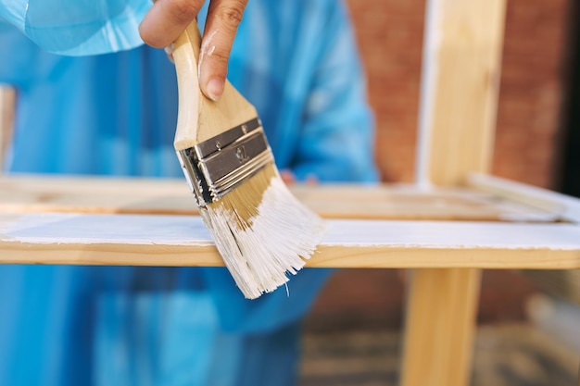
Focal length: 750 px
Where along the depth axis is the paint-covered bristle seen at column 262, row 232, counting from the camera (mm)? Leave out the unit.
404

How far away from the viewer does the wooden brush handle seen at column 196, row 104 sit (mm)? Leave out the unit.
392

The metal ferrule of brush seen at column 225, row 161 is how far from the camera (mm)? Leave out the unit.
400

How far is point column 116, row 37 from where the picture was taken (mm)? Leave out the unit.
446

